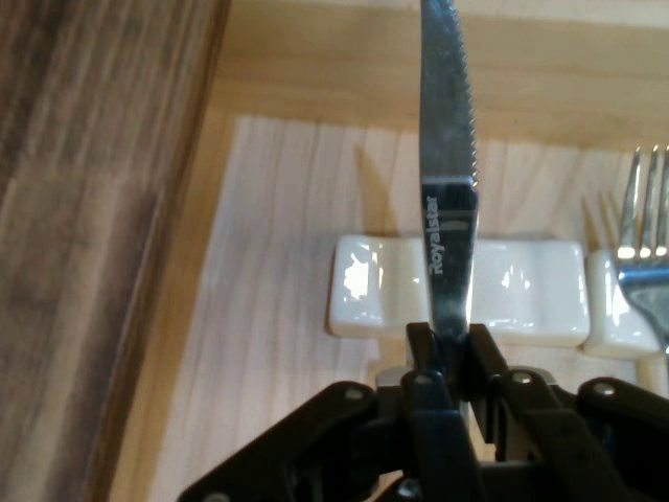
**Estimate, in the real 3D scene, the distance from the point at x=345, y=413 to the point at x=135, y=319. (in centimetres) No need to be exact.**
8 cm

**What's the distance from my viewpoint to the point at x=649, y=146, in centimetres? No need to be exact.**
28 cm

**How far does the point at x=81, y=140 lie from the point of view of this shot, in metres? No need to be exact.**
0.20 m

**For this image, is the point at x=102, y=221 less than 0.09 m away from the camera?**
no

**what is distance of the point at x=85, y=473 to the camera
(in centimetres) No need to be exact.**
17 cm

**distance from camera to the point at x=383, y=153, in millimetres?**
305 mm

